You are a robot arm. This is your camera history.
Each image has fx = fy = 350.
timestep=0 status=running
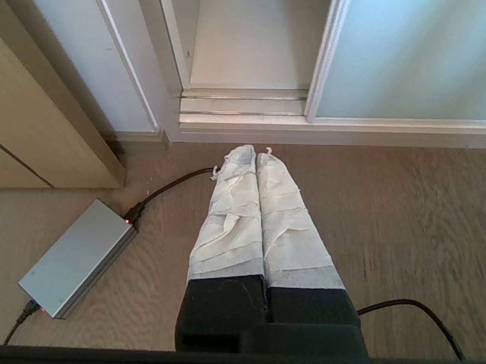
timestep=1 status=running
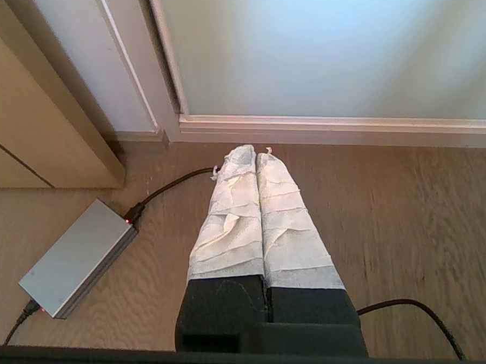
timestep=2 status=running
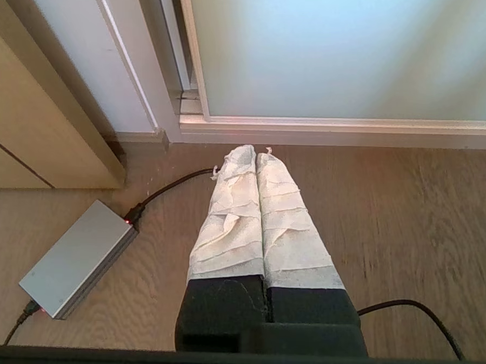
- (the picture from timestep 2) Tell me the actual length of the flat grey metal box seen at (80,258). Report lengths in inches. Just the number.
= 8.4
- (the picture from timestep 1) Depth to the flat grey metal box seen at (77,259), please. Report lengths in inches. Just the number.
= 26.3
